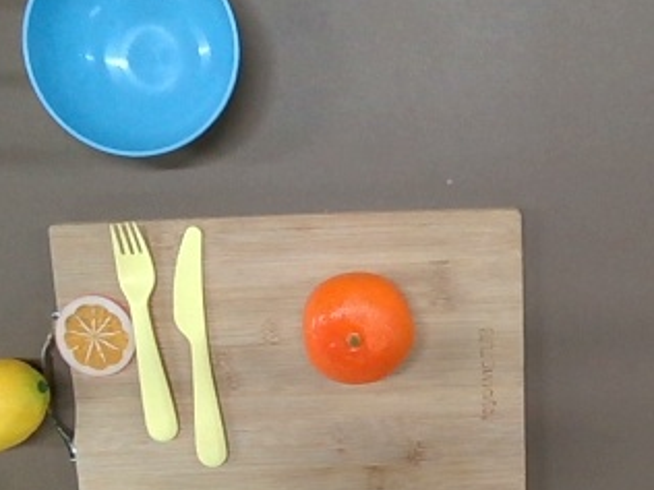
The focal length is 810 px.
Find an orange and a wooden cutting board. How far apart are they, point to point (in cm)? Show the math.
Orange: pixel (359, 327), depth: about 51.3 cm
Wooden cutting board: pixel (414, 451), depth: about 58.7 cm
Offset across the image: about 9.9 cm
Depth offset = 58.7 - 51.3 = 7.4 cm
Total distance = sqrt(offset across the image^2 + depth offset^2) = sqrt(9.9^2 + 7.4^2) = 12.4 cm
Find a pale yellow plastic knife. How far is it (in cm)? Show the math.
Location: (189, 286)
Edges: (183, 237), (210, 465)
Apparent span = sqrt((210 - 183)^2 + (465 - 237)^2) = 230 px
Physical span: about 16.6 cm
Distance = focal length * physical span / apparent span = 810 * 16.6 / 230 = 58.5 cm
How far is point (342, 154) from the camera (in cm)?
56.1
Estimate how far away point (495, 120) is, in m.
0.559
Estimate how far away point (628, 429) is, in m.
0.597
